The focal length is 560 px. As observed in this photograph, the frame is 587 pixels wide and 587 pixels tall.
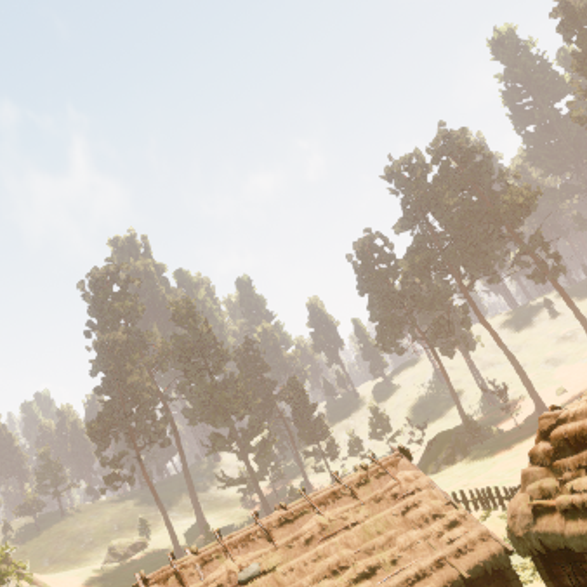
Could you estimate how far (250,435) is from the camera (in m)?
74.6

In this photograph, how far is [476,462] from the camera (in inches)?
2138

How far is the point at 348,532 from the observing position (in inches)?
853

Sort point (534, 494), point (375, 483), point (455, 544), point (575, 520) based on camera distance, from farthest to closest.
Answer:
1. point (375, 483)
2. point (455, 544)
3. point (534, 494)
4. point (575, 520)

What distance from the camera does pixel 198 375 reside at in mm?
75153

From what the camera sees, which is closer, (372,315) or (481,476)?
(481,476)

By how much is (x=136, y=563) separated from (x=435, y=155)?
2564 inches

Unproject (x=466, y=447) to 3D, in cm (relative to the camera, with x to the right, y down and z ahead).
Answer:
(1883, 1711, 6151)

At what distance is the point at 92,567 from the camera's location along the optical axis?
72.4 m

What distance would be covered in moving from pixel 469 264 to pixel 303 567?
182 ft

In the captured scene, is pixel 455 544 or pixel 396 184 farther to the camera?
pixel 396 184

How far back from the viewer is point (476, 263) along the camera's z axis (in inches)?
2843

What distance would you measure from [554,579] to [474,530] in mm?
4570

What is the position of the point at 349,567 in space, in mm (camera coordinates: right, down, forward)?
(2049, 10256, 20468)

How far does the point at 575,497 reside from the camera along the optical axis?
15.5 meters

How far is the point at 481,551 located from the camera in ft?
67.2

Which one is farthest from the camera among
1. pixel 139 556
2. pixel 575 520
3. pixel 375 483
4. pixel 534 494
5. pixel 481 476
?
pixel 139 556

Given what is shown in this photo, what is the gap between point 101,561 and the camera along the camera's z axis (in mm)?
75093

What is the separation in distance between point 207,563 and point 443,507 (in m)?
9.63

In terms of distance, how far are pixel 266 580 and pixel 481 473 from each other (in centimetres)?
3404

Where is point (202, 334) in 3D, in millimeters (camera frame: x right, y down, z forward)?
(-12949, 5924, 76937)

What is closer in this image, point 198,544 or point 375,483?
point 375,483

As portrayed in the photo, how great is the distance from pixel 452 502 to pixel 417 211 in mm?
57605
